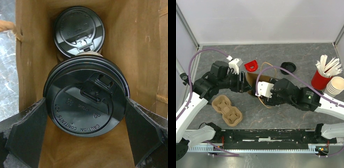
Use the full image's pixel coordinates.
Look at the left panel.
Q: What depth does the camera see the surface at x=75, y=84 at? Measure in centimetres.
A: Around 13.7 centimetres.
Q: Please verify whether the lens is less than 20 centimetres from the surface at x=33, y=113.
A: yes
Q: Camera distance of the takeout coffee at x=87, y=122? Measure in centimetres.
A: Approximately 15.3 centimetres.
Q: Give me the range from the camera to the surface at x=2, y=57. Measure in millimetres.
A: 323 millimetres.
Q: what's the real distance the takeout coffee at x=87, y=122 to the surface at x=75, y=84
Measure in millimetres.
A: They're about 44 millimetres apart.
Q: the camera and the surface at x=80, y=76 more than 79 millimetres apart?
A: yes
